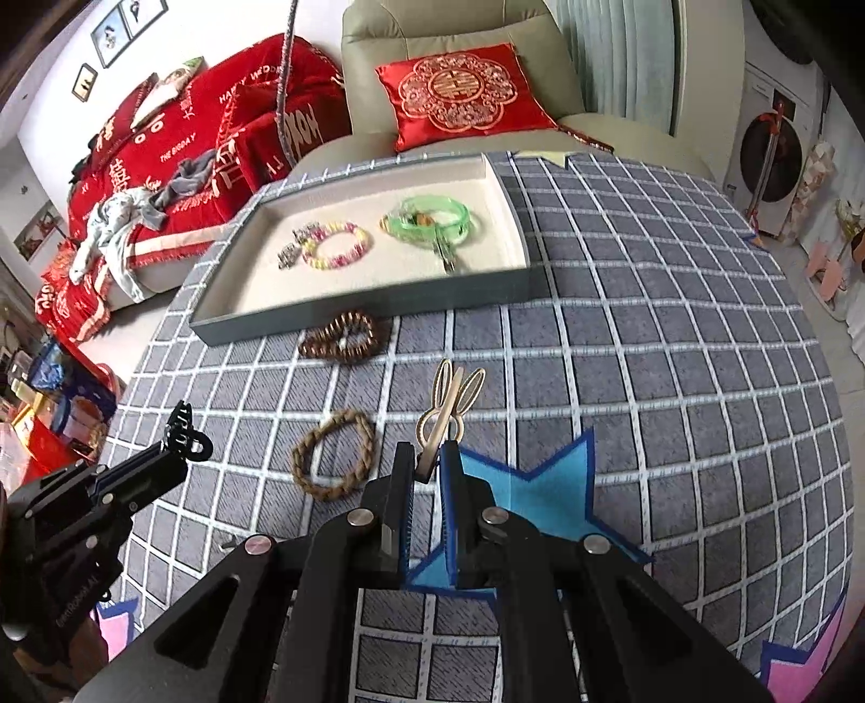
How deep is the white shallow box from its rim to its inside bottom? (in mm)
30
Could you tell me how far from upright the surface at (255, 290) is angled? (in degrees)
89
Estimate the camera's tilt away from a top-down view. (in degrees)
36
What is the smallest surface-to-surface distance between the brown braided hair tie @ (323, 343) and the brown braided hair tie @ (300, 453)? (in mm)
38
